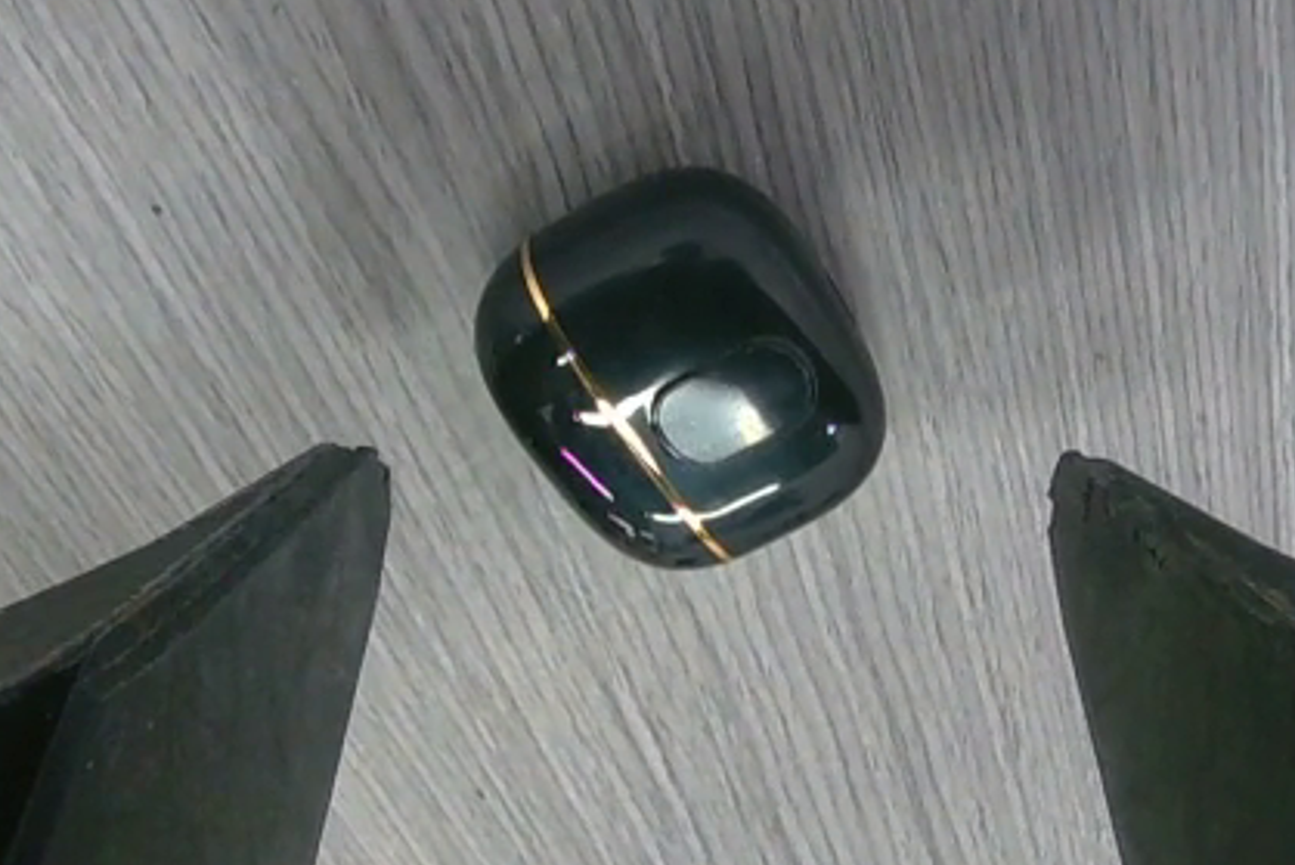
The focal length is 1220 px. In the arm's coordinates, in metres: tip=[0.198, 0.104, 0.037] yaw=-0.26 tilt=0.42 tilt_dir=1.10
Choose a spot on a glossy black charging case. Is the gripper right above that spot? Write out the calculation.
Glossy black charging case: pixel (673, 361)
Where the gripper would land: (713, 463)
Error right in the image ~ -0.005 m
Error up in the image ~ 0.015 m
Image right, in the arm's axes = (cos(yaw), sin(yaw)) = (cos(-0.26), sin(-0.26)) = (0.966, -0.257)
Image up, in the arm's axes = (-sin(yaw), cos(yaw)) = (0.257, 0.966)
Move = error right * image right + error up * image up = -0.005 * (0.966, -0.257) + 0.015 * (0.257, 0.966) = (-0.001, 0.016) m
Target = tip + move = (0.198, 0.104) + (-0.001, 0.016) = (0.197, 0.120) m
Length of the move = sqrt((-0.001)**2 + 0.016**2) = 0.016 m
Lined up (within 0.02 m)? 0.016 < 0.02, so yes
